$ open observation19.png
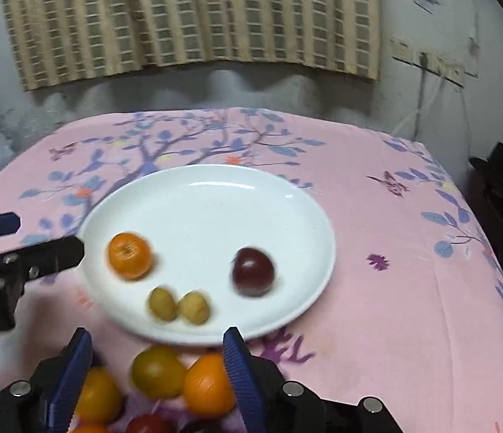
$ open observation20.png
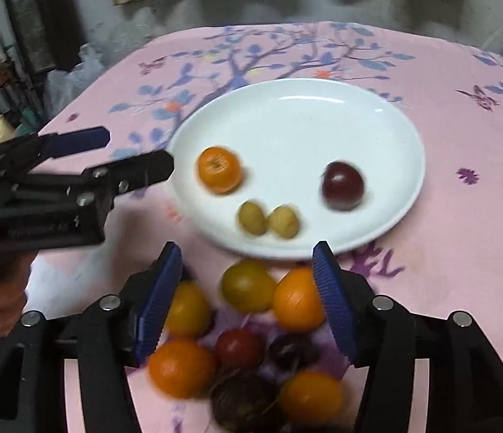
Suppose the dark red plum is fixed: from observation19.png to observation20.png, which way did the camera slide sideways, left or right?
left
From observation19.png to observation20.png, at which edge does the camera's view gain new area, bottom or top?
bottom
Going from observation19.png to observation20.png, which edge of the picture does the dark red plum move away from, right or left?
left
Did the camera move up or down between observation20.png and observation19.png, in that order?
up
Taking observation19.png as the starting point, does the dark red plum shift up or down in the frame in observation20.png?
up
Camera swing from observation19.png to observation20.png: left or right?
left
